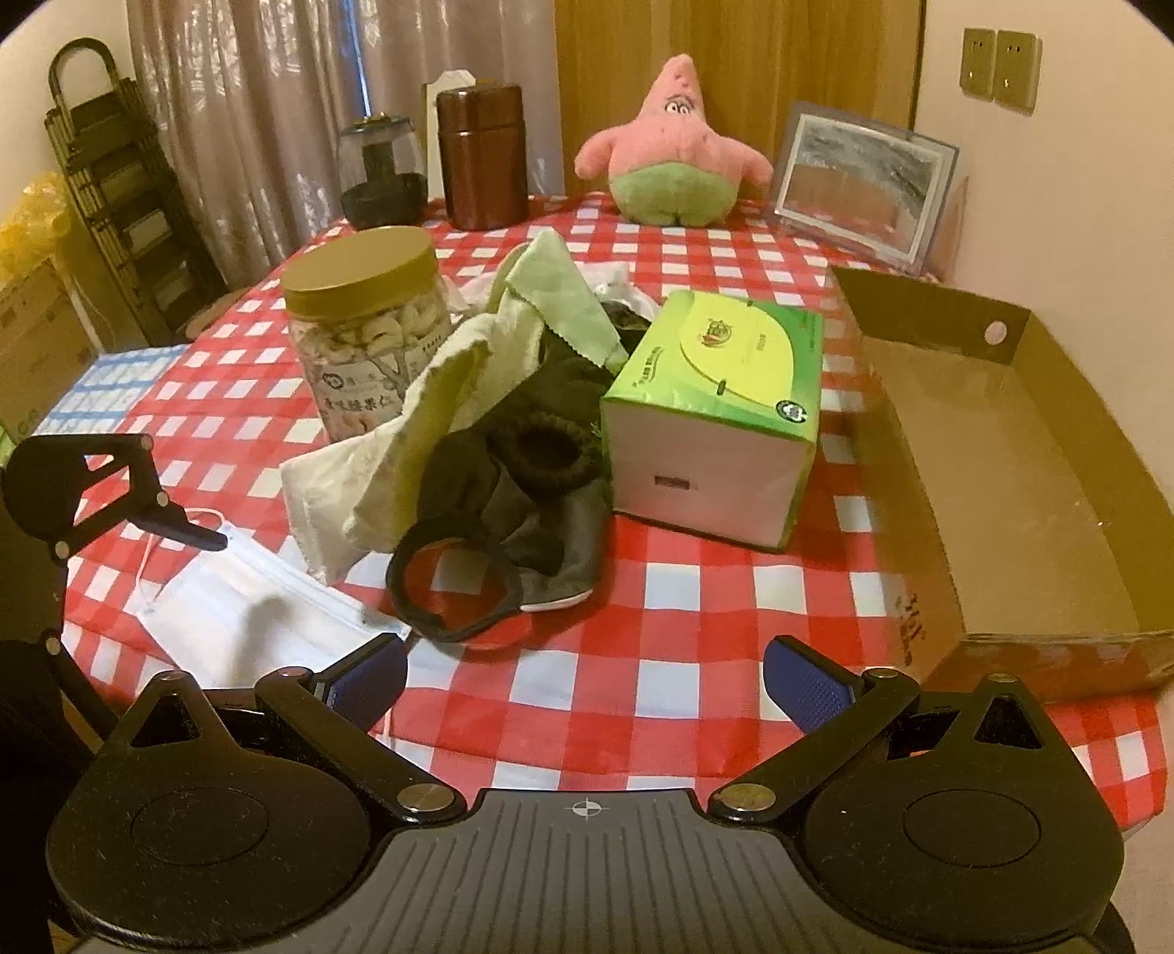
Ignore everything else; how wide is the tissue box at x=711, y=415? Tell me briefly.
About 9.2 centimeters, judging by the image.
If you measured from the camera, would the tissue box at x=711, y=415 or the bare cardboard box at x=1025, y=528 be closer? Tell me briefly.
The tissue box is closest.
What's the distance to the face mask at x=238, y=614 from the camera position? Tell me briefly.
It's roughly 25.8 centimeters from the lens.
